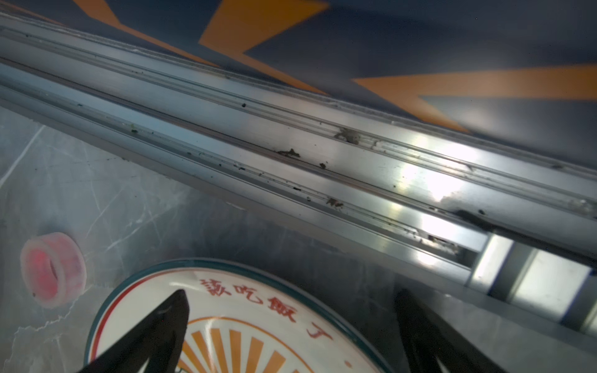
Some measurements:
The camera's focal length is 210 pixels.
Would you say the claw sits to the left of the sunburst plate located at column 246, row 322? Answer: no
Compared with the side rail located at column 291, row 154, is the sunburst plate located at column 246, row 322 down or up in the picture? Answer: down
